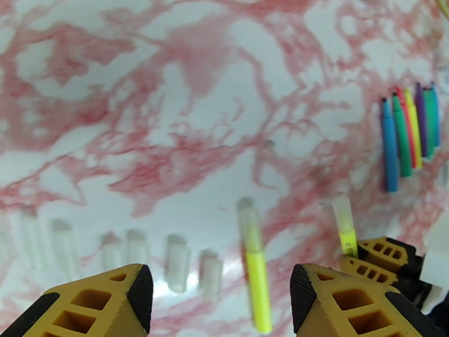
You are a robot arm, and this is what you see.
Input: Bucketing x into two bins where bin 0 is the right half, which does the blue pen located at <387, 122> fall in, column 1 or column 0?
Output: Column 0
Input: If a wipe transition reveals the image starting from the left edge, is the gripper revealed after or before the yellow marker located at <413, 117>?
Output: Before
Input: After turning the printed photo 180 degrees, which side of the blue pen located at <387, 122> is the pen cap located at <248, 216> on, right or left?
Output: Right
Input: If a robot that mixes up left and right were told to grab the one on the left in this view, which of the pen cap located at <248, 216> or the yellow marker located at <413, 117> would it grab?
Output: The yellow marker
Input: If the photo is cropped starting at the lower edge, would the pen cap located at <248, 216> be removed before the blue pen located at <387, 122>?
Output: Yes
